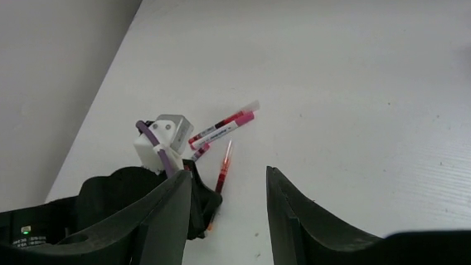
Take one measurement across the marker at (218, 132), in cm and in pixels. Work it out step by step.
True span ~ 12.1 cm
Opposite edges: (191, 147), (253, 114)
Span in the image = sqrt((253 - 191)**2 + (147 - 114)**2) = 70 px
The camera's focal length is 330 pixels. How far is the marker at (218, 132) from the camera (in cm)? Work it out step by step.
Depth = focal length * true span / span in the image = 330 * 12.1 / 70 = 57.0 cm
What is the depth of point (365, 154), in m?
0.412
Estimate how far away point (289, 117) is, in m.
0.489
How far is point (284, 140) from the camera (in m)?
0.478
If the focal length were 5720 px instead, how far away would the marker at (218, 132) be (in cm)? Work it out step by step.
Depth = focal length * true span / span in the image = 5720 * 12.1 / 70 = 988.7 cm
